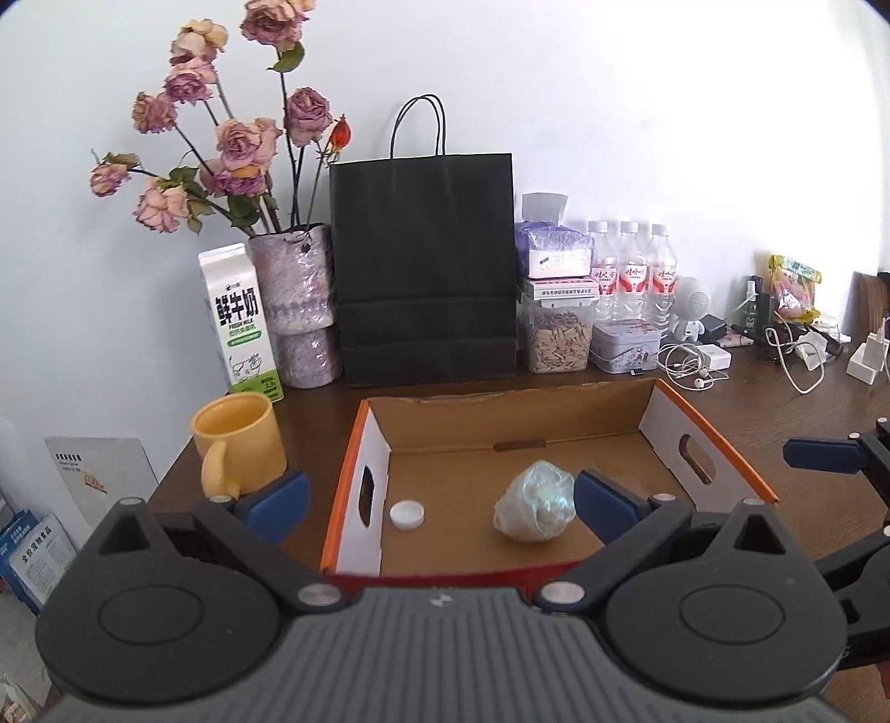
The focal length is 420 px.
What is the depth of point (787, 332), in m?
0.643
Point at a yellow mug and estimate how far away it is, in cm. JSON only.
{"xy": [255, 437], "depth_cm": 37.6}
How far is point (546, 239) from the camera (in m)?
0.525
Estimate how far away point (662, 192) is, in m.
0.624
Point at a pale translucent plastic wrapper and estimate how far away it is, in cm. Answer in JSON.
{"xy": [535, 508], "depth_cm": 29.2}
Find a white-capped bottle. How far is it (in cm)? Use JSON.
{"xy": [632, 249], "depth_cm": 64.3}
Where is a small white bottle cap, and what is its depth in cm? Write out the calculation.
Position in the image: (406, 513)
Edges: (389, 515), (424, 515)
Apparent span = 424 − 389 = 35 px
Actual span ≈ 3.0 cm
Distance from the camera = focal length × actual span ÷ apparent span = 420 × 3.0 ÷ 35 = 36.0 cm
